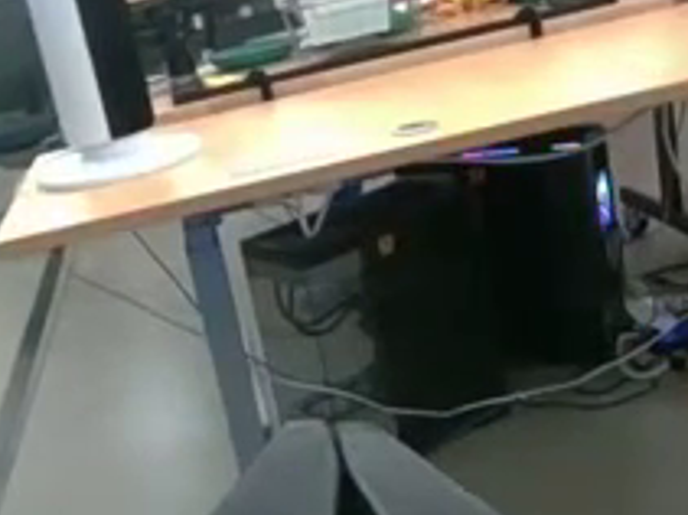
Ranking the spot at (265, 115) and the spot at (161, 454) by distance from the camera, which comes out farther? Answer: The spot at (161, 454), I'd say.
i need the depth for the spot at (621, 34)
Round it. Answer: Maybe 2.1 m.
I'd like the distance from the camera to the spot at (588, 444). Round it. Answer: The camera is 2.2 m from the spot at (588, 444).
